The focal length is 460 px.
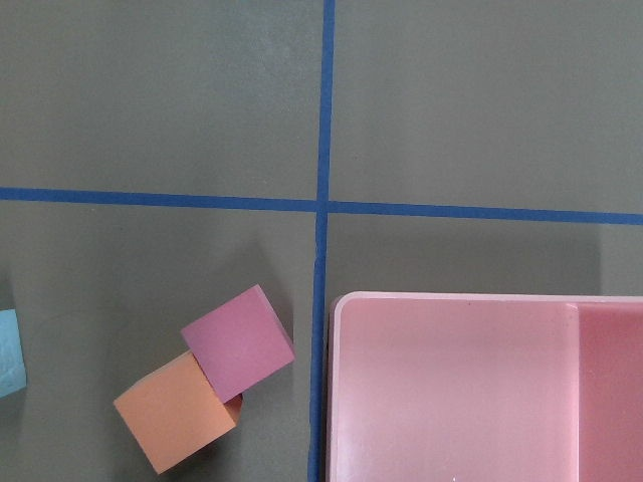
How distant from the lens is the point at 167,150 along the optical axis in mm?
391

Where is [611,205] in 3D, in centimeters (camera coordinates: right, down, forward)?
(27.2, -3.2, 43.4)

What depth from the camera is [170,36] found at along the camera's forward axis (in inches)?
15.56

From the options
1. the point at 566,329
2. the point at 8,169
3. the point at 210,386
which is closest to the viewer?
the point at 210,386

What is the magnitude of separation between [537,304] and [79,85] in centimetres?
44.0

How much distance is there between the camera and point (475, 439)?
407 millimetres

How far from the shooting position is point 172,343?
385 mm

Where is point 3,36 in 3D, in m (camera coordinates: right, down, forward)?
(-0.263, -0.168, 0.380)

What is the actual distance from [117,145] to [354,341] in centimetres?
26.0

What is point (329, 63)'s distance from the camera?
0.410 metres

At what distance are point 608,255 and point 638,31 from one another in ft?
0.725

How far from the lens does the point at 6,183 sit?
0.376m

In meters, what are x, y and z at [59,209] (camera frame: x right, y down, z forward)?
(-0.215, -0.025, 0.380)

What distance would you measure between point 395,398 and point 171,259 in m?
0.225

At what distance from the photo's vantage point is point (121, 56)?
390mm

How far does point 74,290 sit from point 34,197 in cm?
8.3

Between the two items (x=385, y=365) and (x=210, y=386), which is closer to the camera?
(x=210, y=386)

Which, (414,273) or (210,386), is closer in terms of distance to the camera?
(210,386)

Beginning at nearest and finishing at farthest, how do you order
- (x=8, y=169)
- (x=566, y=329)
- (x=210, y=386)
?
(x=210, y=386), (x=8, y=169), (x=566, y=329)

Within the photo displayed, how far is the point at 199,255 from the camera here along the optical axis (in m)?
0.391

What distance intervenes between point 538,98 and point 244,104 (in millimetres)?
270

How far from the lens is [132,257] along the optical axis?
384 mm
